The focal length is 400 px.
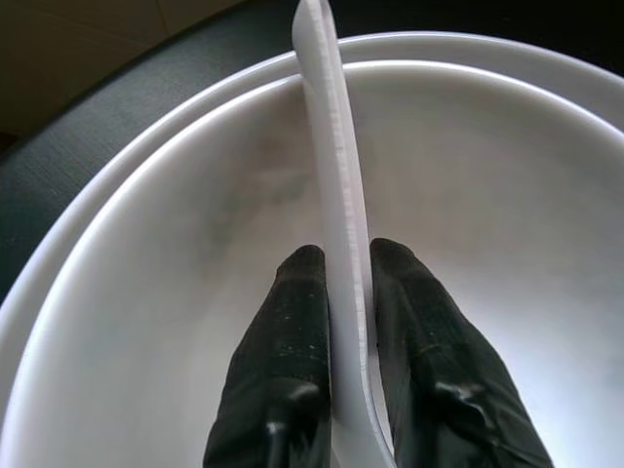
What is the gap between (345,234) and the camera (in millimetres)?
78

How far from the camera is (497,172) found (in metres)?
0.105

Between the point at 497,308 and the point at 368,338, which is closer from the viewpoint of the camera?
the point at 368,338

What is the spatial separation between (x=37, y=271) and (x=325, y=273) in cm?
7.5

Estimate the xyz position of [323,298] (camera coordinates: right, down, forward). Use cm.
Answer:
(0.2, 1.2, 6.9)

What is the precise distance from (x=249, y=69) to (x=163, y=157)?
1.36 inches

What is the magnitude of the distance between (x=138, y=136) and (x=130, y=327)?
0.052 m

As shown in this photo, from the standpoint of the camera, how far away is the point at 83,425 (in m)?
0.088

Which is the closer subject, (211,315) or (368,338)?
(368,338)

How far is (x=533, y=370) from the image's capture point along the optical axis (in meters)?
0.105

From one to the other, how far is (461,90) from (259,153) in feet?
0.181

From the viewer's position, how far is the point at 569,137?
9.5 cm

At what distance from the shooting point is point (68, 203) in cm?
10.6

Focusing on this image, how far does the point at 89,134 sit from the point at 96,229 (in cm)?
3.4

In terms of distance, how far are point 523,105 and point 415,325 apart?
6.6 centimetres

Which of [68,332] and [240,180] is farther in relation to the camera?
[240,180]

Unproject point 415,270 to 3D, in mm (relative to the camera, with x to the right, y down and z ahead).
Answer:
(19, 7, 72)

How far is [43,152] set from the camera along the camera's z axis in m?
0.112

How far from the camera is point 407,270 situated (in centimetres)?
7.2

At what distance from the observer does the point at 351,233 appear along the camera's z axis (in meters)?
0.078

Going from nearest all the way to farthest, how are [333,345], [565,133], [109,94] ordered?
[333,345], [565,133], [109,94]

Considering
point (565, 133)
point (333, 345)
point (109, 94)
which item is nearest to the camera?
point (333, 345)

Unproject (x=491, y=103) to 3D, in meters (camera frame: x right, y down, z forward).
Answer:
(0.045, -0.031, 0.098)
